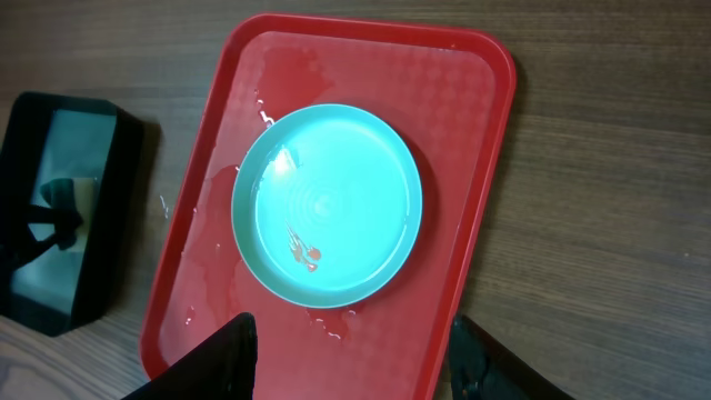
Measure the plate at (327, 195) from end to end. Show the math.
True size ≈ 18.6 cm
Edges: (327, 105), (327, 307)
Size in pixels = 307 - 105 = 202 px
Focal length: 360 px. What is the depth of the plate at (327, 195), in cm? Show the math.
Distance = focal length × true size / size in pixels = 360 × 18.6 / 202 = 33.1 cm
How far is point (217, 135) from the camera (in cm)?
39.3
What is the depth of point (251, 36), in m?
0.39
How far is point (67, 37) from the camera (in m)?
0.50
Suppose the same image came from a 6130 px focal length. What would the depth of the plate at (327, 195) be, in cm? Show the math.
Distance = focal length × true size / size in pixels = 6130 × 18.6 / 202 = 564.4 cm
